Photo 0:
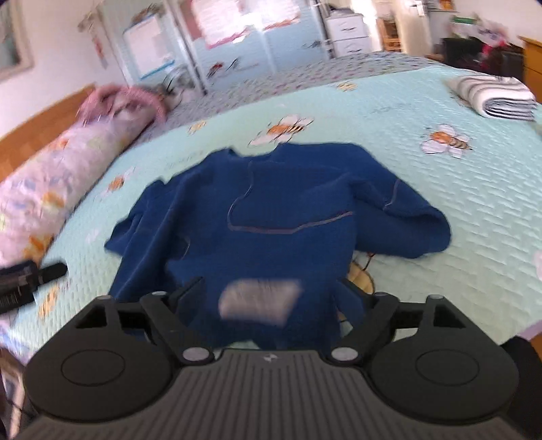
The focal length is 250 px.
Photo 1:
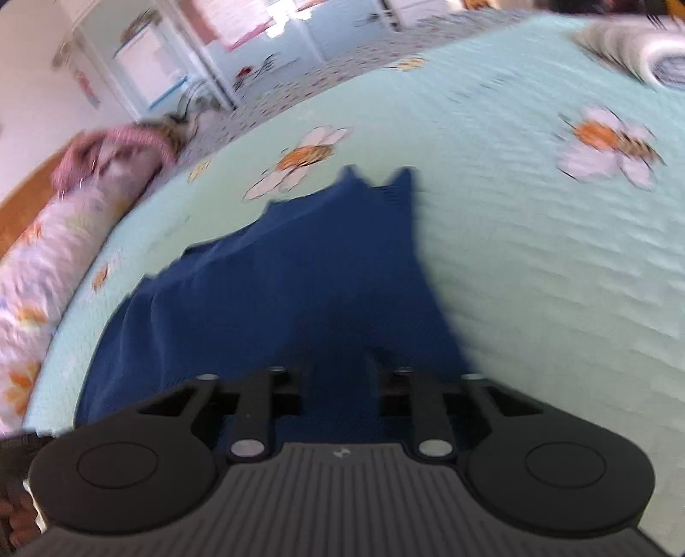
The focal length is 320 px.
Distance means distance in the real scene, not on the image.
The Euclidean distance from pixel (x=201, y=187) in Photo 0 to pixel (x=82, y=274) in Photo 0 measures 31.4 cm.
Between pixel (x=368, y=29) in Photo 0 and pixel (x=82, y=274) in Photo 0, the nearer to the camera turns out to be pixel (x=82, y=274) in Photo 0.
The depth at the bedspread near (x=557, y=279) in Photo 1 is 14.9 cm.
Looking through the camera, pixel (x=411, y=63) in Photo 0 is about 90.6 cm away.
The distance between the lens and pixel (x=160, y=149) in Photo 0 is 84.2 cm.
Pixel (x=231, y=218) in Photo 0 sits 35.6 cm from the camera.
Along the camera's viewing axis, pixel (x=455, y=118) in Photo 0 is 42.9 cm out.
